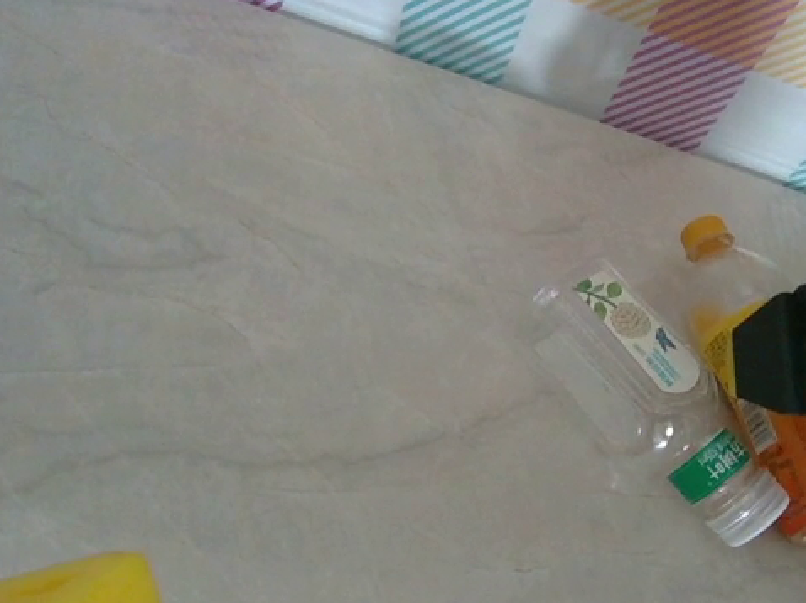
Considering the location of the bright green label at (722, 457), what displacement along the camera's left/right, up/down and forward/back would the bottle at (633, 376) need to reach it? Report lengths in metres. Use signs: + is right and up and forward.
[0.043, -0.040, -0.004]

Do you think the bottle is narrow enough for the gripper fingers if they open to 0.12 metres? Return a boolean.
true

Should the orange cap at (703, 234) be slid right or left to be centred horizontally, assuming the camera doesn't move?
left

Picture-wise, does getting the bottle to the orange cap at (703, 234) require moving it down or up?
up

